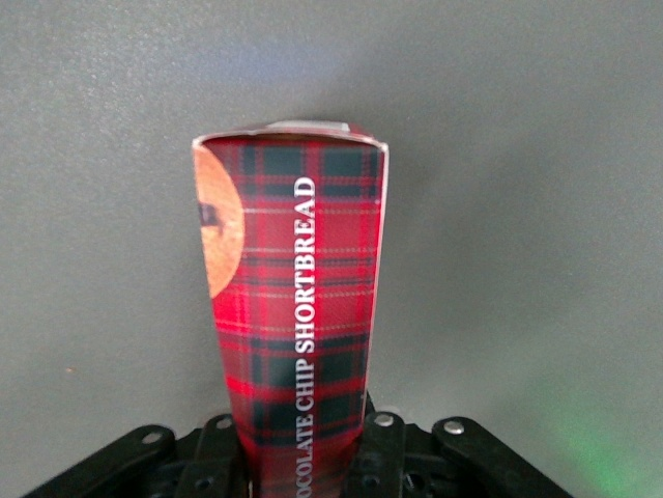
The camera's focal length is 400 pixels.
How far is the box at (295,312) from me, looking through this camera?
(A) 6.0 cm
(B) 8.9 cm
(B)
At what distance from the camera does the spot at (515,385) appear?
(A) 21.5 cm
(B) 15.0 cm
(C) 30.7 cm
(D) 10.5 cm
(A)
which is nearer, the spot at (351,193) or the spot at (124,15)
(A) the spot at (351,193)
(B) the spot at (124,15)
(A)
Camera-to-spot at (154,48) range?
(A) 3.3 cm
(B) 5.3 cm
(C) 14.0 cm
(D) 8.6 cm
(C)
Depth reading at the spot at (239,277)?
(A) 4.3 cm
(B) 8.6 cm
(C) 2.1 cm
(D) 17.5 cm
(B)
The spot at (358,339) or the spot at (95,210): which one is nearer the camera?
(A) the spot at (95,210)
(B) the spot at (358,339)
(B)
